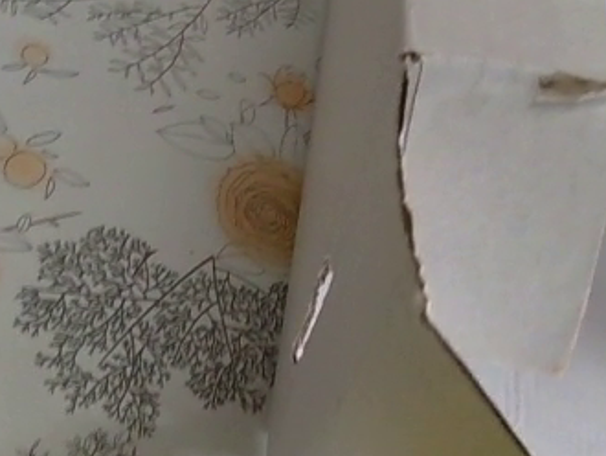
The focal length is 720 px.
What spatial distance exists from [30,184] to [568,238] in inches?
5.96

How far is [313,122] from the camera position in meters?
0.253

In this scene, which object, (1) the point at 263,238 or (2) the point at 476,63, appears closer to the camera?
(2) the point at 476,63

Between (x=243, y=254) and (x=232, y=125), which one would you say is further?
(x=232, y=125)

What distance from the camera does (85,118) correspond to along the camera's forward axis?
21.8 centimetres

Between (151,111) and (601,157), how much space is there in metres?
0.166

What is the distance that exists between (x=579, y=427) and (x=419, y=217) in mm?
186

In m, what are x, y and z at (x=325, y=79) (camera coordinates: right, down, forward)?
(0.007, -0.048, 0.241)

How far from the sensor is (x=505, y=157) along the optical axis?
3.63 inches

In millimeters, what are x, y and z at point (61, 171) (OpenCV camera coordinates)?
(-70, -16, 204)

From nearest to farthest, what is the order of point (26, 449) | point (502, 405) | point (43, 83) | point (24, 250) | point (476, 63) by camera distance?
point (476, 63) → point (26, 449) → point (24, 250) → point (43, 83) → point (502, 405)

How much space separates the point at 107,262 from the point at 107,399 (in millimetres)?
40

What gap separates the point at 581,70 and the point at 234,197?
0.150 metres

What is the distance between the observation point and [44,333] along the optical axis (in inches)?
7.00

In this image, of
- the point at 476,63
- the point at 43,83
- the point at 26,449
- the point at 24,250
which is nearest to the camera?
the point at 476,63

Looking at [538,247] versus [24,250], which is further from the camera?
[24,250]

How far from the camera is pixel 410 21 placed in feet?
0.299

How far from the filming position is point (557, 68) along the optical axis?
0.089m

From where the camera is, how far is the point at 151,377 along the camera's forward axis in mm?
186

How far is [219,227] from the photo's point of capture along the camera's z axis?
22.1 centimetres

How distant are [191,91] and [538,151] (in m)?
0.169

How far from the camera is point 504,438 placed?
7.5 centimetres

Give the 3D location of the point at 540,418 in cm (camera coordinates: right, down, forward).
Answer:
(7.9, 6.4, 24.3)
